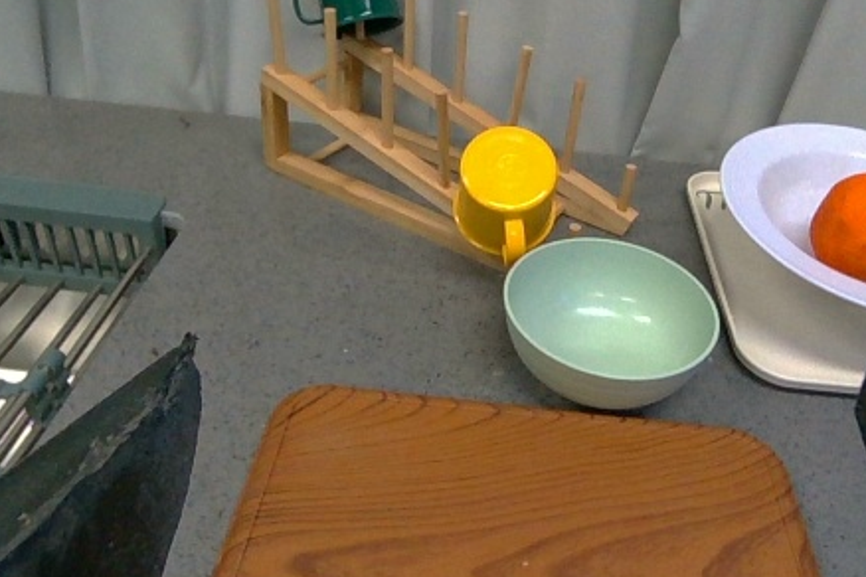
to point at the wooden board seen at <422, 546> how must the gripper move in left right and up down
left by 2.4 centimeters, down by 27.7 centimeters
what is distance of the wooden board seen at <422, 546> to the camera
40.7 centimeters
